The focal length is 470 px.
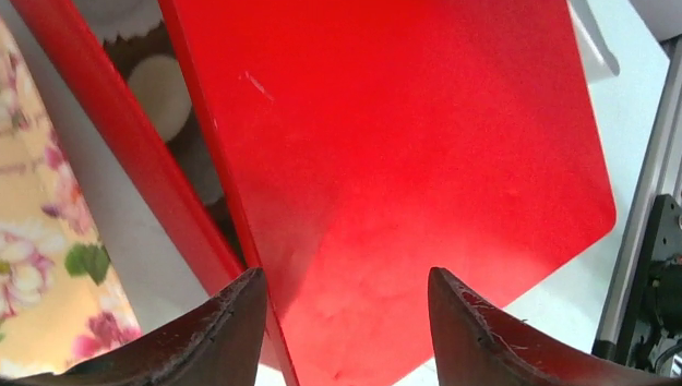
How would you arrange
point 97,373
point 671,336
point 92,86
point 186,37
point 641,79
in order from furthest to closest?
point 641,79 > point 671,336 > point 92,86 > point 186,37 > point 97,373

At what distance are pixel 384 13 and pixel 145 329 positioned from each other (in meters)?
0.174

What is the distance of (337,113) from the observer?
18.5cm

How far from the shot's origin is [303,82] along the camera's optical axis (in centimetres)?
17.9

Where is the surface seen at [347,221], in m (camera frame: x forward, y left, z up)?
(0.181, -0.003, -0.011)

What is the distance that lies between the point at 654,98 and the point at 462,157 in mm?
379

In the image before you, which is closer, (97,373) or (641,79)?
(97,373)

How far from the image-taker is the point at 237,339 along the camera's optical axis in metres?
0.107

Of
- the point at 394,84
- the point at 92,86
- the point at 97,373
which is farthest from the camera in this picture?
the point at 394,84

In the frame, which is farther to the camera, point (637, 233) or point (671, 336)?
point (637, 233)

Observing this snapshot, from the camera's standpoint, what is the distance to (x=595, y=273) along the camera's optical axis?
38.4 centimetres

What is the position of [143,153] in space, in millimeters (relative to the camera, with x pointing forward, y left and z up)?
(173, 72, 14)

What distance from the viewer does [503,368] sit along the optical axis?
74 mm

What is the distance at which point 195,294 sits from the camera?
22.2 cm

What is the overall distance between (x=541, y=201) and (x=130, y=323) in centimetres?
20.5

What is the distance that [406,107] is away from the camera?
0.204 meters

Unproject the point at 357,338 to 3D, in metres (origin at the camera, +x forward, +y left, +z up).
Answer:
(0.178, -0.006, -0.056)

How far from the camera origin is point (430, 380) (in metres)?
0.283

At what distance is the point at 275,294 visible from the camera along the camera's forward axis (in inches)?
6.38

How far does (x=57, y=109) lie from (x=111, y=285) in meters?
0.080

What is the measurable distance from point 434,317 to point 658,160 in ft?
1.444

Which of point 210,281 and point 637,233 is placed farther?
point 637,233

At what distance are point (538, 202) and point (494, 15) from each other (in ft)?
0.321
